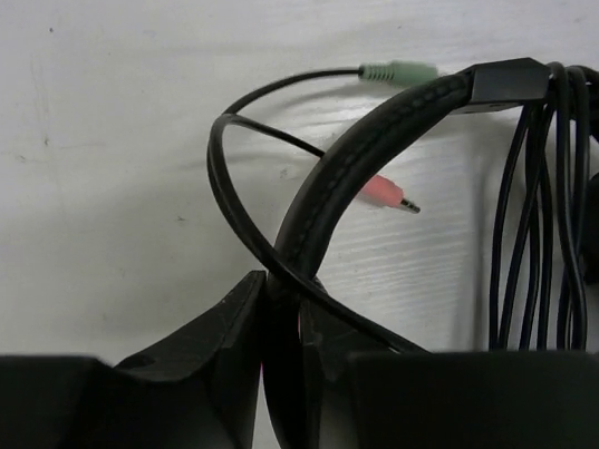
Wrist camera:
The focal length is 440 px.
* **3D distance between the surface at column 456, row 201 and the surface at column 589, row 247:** 50 mm
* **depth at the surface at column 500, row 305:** 183 mm
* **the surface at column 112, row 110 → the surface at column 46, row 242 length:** 58 mm
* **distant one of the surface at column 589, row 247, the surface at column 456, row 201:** The surface at column 456, row 201
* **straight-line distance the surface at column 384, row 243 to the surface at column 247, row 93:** 81 mm
